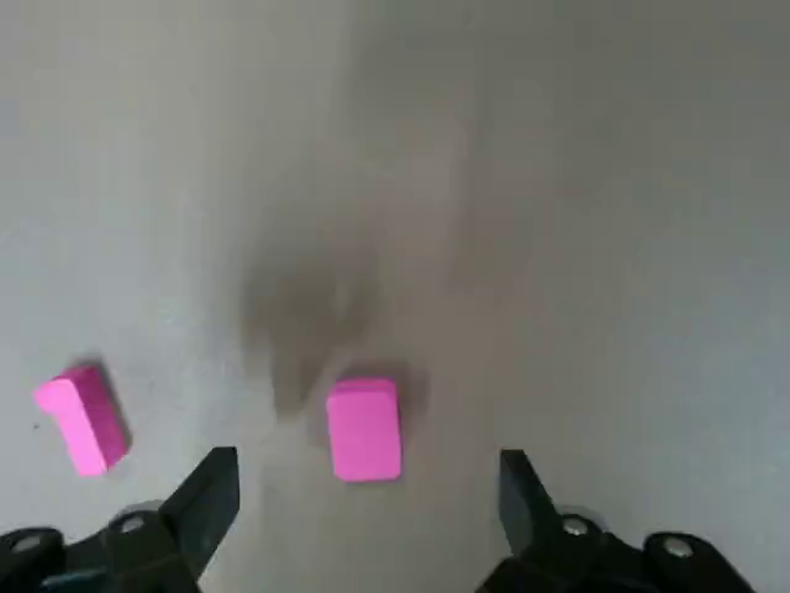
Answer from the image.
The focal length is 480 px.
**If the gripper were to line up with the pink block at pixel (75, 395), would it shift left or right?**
left

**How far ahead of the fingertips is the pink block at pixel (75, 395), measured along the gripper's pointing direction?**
0.7 cm

